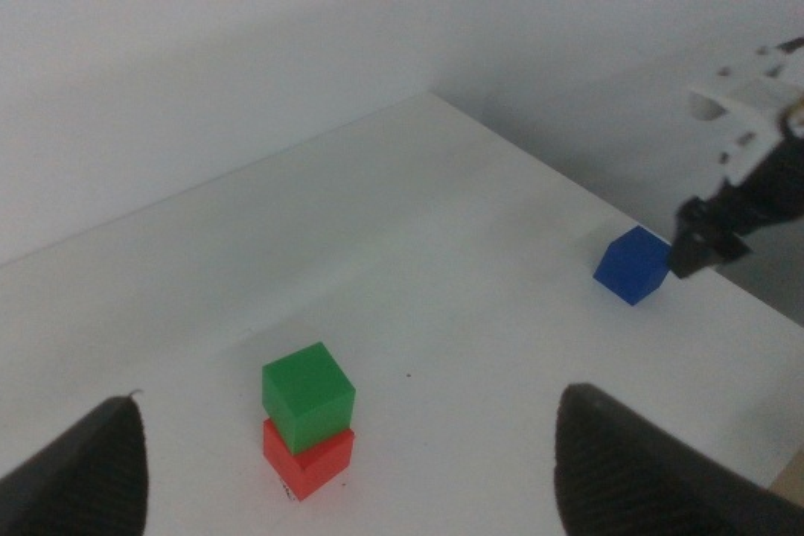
[INFO] the red cube at 305,469 position wrt fingertips: Left by 2.0 cm, down by 24.9 cm, forward by 30.4 cm
[INFO] claw tip to the green cube at 305,384 distance: 36.2 cm
